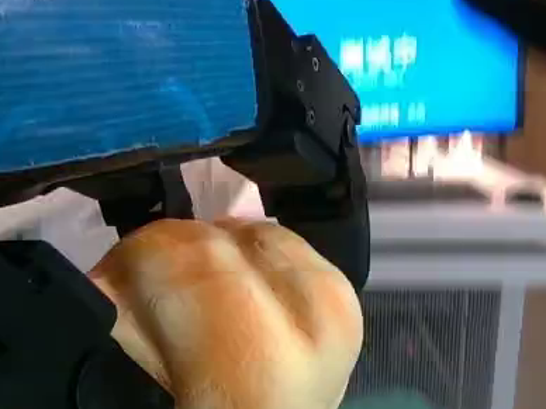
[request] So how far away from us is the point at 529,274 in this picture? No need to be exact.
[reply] 40 in.
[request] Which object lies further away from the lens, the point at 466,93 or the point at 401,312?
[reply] The point at 401,312.
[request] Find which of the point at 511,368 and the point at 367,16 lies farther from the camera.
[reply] The point at 511,368.
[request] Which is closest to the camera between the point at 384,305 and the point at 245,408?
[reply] The point at 245,408.
